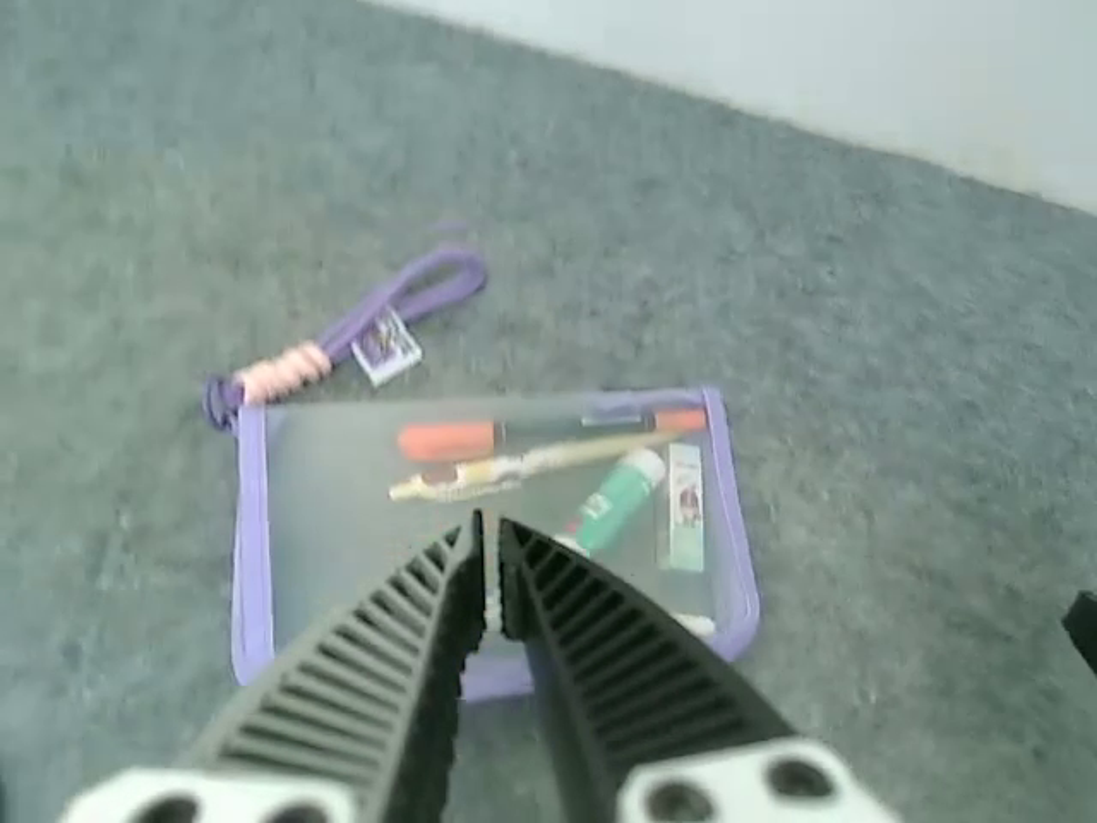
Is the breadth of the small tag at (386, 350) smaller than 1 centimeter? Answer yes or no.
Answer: No
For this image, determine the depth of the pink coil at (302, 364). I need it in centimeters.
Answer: The camera is 34.1 centimeters from the pink coil at (302, 364).
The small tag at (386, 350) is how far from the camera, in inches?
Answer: It's roughly 14.3 inches from the lens.
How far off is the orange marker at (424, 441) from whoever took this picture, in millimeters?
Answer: It's 346 millimeters away.
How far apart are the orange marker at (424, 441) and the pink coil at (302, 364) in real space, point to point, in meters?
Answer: roughly 0.063 meters
